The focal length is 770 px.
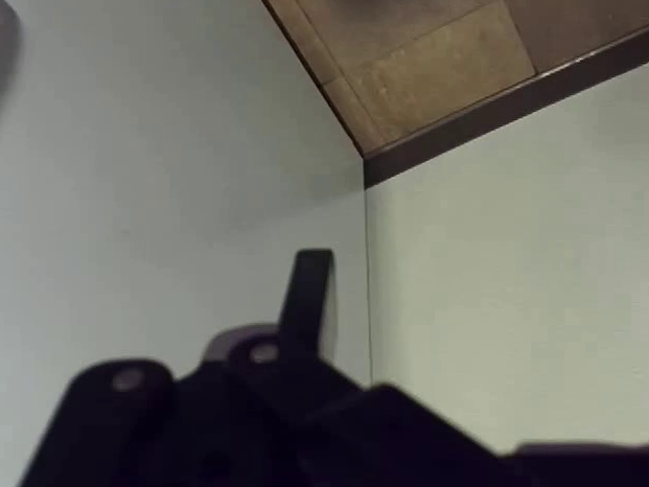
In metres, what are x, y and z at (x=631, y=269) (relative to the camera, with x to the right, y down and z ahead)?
(0.443, 0.038, 1.072)

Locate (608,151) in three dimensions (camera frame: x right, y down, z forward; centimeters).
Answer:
(48.3, -15.7, 125.7)

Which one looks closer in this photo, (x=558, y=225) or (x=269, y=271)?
(x=269, y=271)

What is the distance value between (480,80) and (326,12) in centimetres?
33.7

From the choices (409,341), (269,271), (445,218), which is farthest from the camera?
(445,218)

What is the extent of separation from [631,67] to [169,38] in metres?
0.880

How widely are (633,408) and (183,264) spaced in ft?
1.889

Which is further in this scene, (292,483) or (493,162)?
(493,162)

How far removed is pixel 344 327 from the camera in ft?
3.612

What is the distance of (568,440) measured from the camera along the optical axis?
95.1 centimetres

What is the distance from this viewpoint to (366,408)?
0.096 m

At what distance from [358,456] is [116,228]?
2.075ft

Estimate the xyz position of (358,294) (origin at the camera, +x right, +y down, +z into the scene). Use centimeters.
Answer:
(5.6, 7.9, 121.2)

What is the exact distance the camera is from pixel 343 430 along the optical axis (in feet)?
0.303

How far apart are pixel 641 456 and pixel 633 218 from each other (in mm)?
1125

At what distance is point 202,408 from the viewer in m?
0.116

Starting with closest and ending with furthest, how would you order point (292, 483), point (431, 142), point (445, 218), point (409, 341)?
point (292, 483) < point (409, 341) < point (445, 218) < point (431, 142)

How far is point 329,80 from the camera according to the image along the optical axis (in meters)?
1.501

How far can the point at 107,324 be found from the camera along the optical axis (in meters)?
0.636

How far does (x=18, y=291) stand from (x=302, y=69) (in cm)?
89.2

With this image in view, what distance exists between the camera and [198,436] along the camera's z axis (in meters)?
0.116

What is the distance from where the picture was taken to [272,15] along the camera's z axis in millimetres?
1409
